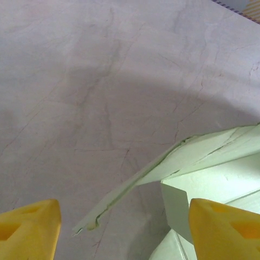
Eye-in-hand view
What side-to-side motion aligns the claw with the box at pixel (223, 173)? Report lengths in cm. right: 10.0 cm
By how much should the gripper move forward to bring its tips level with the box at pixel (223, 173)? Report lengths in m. 0.102 m
